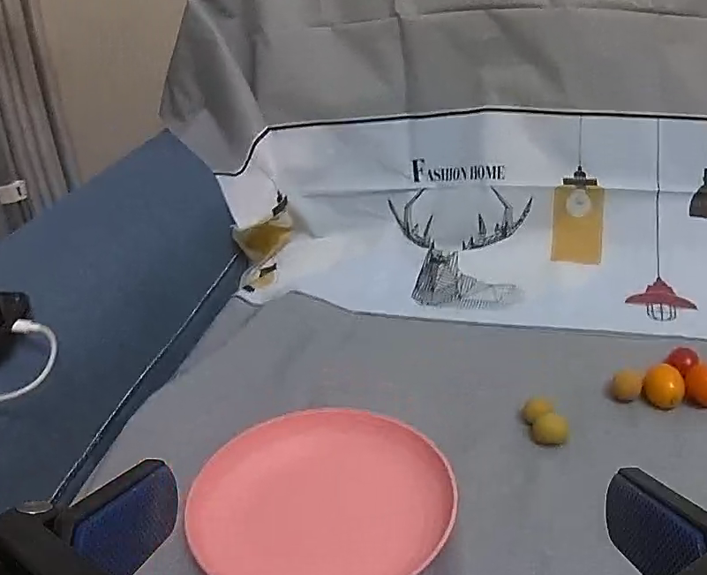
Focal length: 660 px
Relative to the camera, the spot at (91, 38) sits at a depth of 107.0 centimetres.
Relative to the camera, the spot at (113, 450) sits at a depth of 52.3 centimetres.
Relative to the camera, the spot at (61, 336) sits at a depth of 50.3 centimetres.
